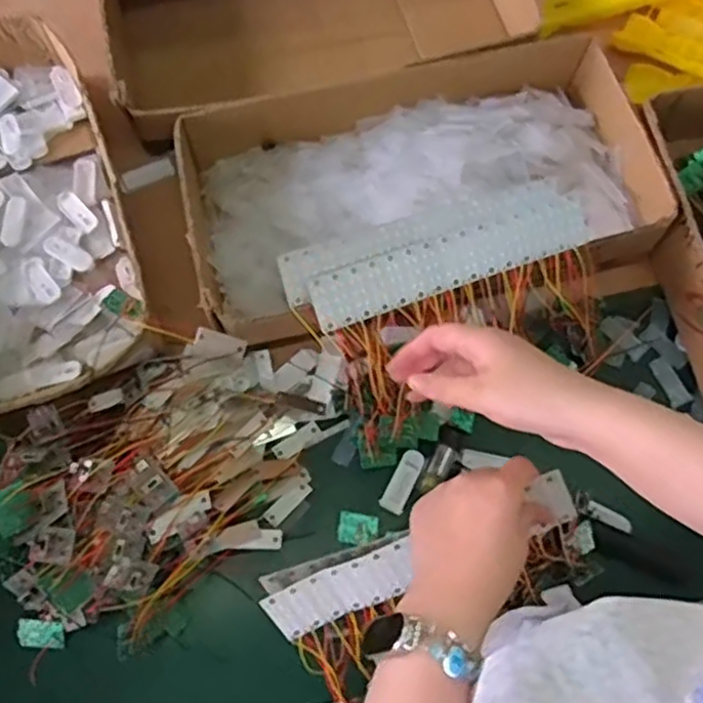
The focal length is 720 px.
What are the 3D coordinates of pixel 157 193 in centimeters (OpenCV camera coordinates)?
(-18.8, -15.4, 70.2)

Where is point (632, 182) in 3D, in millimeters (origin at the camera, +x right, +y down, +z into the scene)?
(268, -160, 689)

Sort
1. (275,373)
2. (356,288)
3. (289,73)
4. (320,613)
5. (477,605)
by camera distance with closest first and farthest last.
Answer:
1. (477,605)
2. (320,613)
3. (356,288)
4. (275,373)
5. (289,73)

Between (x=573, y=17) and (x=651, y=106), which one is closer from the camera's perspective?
(x=651, y=106)

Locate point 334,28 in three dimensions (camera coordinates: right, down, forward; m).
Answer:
(-0.019, -0.357, 0.800)

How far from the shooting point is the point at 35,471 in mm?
587

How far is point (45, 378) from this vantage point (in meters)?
0.640

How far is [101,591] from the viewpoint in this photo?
1.837ft

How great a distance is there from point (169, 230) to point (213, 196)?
5.4cm

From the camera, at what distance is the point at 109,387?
0.636 m

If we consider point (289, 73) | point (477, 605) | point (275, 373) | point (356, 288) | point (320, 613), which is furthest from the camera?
point (289, 73)

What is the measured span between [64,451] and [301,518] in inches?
8.15

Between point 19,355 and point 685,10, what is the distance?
776mm

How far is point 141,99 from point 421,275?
0.387 metres

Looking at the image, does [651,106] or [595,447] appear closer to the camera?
[595,447]

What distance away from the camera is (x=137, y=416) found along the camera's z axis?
2.007ft

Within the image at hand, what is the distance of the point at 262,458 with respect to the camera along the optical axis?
640mm

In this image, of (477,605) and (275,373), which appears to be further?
(275,373)

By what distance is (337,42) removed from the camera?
0.795m

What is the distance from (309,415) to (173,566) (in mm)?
172

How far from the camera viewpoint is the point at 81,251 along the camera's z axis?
675 mm

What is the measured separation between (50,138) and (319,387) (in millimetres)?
366

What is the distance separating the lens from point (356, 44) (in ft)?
2.608
